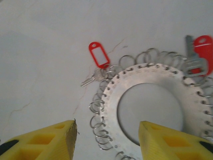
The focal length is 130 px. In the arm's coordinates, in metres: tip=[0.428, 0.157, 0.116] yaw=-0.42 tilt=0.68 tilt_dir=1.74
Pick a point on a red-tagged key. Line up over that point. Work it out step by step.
Red-tagged key: at (99, 55)
Where the gripper would land: (136, 109)
Offset right in the picture ~ -0.059 m
Offset up in the picture ~ 0.084 m
Picture right, in the arm's axes = (cos(yaw), sin(yaw)) = (cos(-0.42), sin(-0.42)) = (0.913, -0.408)
Picture up, in the arm's axes = (-sin(yaw), cos(yaw)) = (0.408, 0.913)
Move = offset right * picture right + offset up * picture up = -0.059 * (0.913, -0.408) + 0.084 * (0.408, 0.913) = (-0.020, 0.101) m
New position = tip + move = (0.428, 0.157) + (-0.020, 0.101) = (0.408, 0.258) m
Length of the move = sqrt((-0.020)**2 + 0.101**2) = 0.103 m
Already lined up (within 0.02 m)? 0.103 >= 0.02, so no
